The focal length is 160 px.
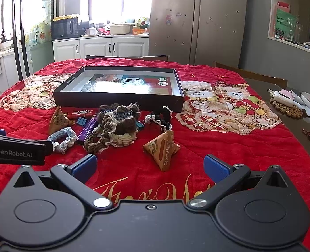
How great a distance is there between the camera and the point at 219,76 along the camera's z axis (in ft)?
2.009

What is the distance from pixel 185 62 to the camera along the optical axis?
1470 mm

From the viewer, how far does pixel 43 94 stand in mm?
425

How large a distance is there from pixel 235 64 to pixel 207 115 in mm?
1387

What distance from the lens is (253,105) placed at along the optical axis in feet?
1.382

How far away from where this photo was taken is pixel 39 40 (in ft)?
5.222

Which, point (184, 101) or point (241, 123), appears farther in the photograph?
point (184, 101)

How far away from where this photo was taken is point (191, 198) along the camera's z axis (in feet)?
0.655

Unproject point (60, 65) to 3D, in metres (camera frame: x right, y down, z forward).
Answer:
(-0.457, -0.288, 0.667)

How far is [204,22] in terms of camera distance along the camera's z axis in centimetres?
123.3

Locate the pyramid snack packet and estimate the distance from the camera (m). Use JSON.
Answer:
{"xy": [161, 150], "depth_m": 0.236}

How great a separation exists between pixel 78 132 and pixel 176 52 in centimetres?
137.4

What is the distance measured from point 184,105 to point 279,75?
1.008 meters

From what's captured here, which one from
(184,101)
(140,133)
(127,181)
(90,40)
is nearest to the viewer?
(127,181)

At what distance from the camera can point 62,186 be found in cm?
6.8

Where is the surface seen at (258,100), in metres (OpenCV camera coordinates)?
(0.329, -0.074, 0.445)

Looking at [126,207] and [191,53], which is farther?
[191,53]

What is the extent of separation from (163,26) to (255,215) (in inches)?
61.32
